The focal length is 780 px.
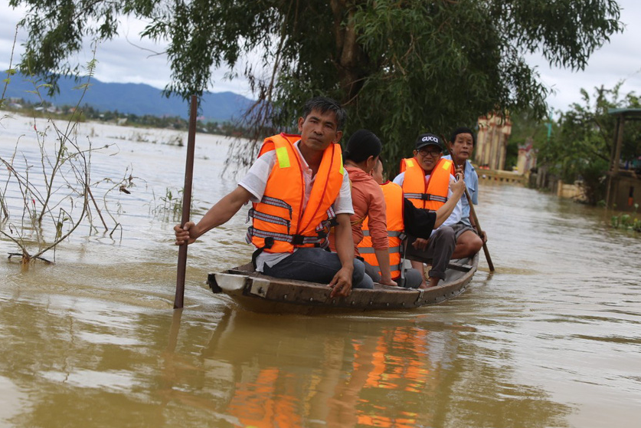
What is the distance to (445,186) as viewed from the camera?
24.2ft

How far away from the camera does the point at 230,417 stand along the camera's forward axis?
10.4ft

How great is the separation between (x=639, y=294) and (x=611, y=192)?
677 inches

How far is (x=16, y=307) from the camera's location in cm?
478

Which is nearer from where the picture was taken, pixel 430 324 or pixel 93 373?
pixel 93 373

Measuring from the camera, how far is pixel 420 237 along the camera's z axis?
6.84m

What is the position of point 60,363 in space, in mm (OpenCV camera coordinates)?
(-1236, 709, 3688)

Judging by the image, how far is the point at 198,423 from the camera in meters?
3.08

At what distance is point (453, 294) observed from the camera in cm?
713

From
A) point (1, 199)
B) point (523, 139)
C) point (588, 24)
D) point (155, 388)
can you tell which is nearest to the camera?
point (155, 388)

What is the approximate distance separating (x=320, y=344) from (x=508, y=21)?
867cm

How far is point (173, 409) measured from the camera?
3.19 meters

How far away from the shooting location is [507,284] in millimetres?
8575

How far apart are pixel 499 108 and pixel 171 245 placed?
636cm

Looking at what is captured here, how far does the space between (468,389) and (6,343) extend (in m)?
2.36

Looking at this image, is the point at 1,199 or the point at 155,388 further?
the point at 1,199

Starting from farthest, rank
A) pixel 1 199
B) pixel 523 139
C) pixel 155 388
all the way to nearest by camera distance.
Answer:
pixel 523 139 → pixel 1 199 → pixel 155 388

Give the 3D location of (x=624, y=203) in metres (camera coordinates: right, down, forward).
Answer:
(9.36, -0.32, 24.16)

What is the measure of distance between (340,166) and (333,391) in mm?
1879

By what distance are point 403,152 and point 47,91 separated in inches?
234

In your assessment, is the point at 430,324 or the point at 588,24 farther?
the point at 588,24

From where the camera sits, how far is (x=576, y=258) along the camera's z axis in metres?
11.6

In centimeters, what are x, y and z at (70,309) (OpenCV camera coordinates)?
(-158, 60, 491)
